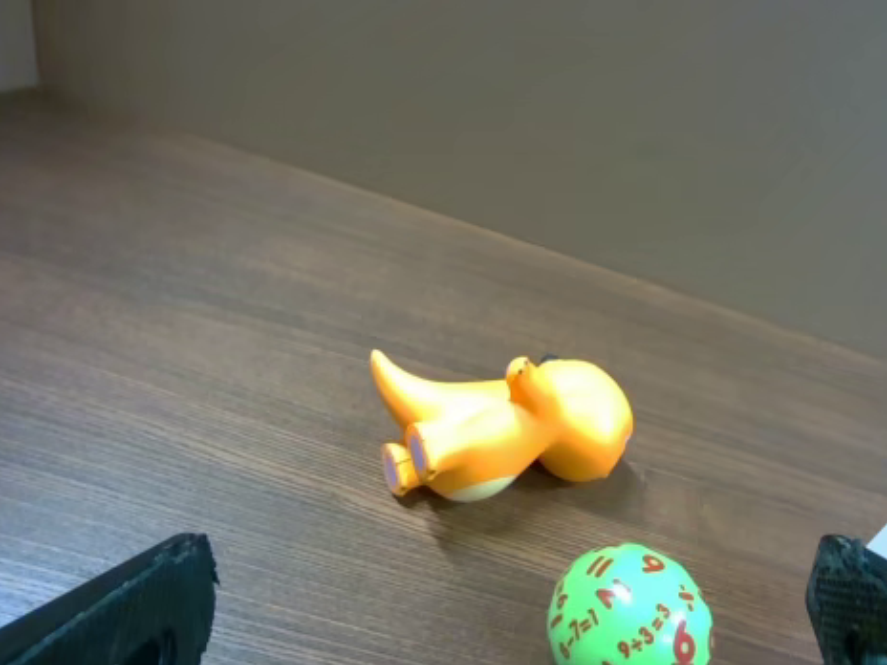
Does the green egg-shaped toy at (631, 623) lie closer than 9 cm to the tips of the claw?
A) No B) Yes
A)
